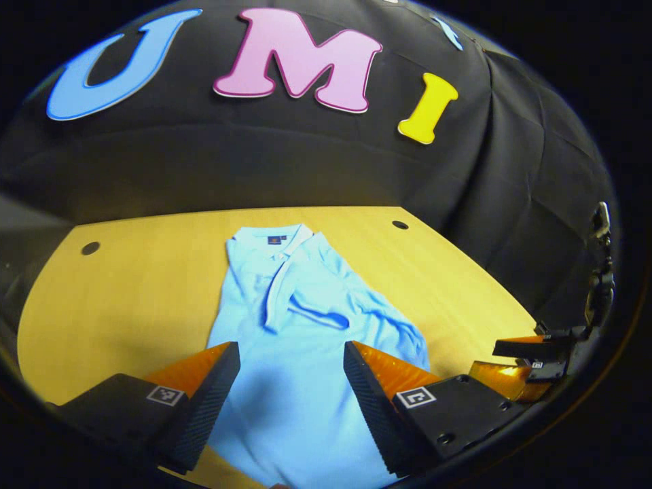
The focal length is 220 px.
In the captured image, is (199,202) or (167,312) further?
(199,202)

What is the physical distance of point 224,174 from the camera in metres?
0.414

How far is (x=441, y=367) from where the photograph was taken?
0.794 feet

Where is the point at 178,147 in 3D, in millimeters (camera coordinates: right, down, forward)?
(-278, -219, 315)

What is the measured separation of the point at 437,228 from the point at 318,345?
885 mm

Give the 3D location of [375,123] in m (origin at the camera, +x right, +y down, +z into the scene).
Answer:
(0.136, -0.343, 0.467)

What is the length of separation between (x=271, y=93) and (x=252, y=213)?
325mm

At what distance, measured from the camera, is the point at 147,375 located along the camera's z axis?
0.460 ft

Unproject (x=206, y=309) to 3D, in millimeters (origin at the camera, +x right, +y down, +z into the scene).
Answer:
(-161, 101, 255)

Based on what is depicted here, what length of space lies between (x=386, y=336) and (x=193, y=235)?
16.10 inches

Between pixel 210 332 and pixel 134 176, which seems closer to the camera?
pixel 210 332

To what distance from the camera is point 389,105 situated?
1.436 feet

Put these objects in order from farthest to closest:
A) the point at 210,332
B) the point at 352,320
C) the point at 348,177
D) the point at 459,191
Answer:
1. the point at 459,191
2. the point at 348,177
3. the point at 352,320
4. the point at 210,332

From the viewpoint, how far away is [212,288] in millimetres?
290

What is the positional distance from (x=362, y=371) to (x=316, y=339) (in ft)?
0.553

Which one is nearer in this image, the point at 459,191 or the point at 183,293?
the point at 183,293

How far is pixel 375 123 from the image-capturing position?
1.525 ft

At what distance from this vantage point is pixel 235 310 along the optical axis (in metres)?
0.258

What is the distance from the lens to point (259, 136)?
0.380 meters

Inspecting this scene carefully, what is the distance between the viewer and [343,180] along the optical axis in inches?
22.56

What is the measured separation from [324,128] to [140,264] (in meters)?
0.486

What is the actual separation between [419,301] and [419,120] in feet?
1.839

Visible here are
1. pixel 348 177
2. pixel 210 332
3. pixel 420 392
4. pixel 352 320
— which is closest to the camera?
pixel 420 392
